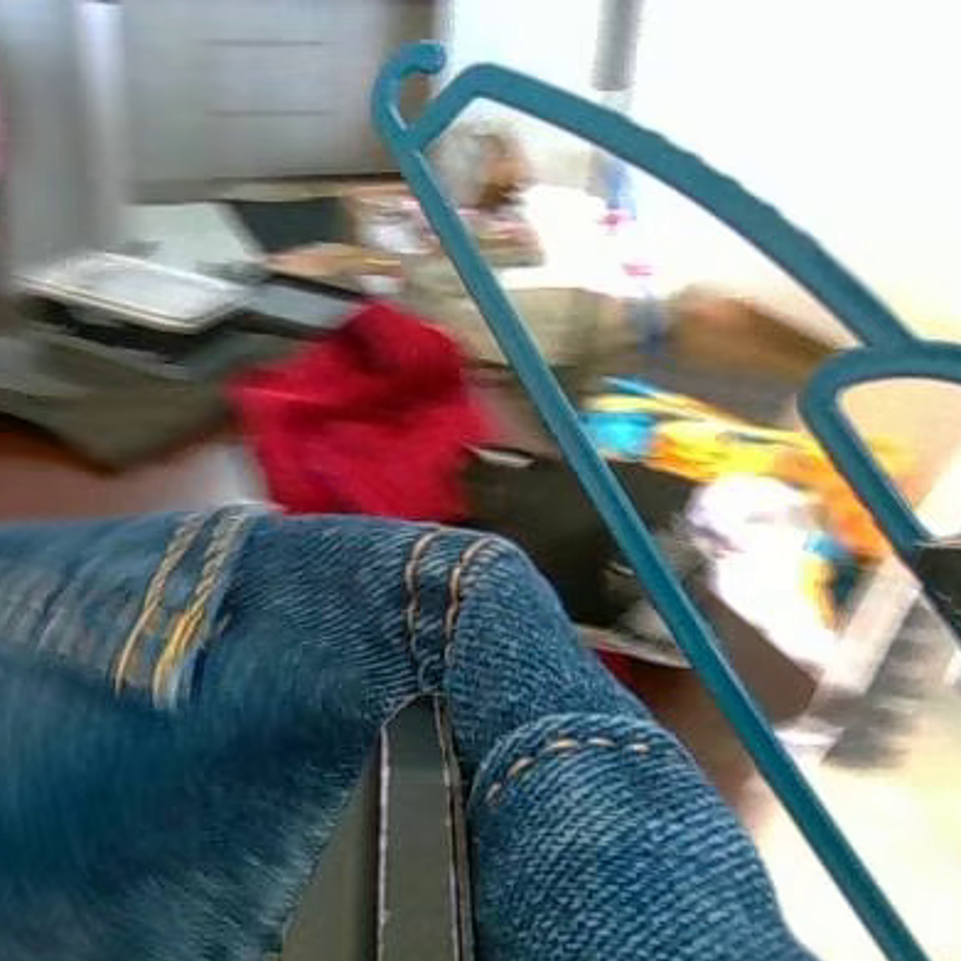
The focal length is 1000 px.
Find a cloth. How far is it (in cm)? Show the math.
Position in the image: (364, 423)
Edge pixels: (267, 472), (468, 391)
Apparent size = √((468 - 267)² + (472 - 391)²) = 217 px
Physical size ≈ 13.3 cm
Distance from the camera = focal length × physical size / apparent size = 1000 × 13.3 / 217 = 61.3 cm
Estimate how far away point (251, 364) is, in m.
0.703
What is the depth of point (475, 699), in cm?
10.7
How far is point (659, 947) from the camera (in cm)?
6.9
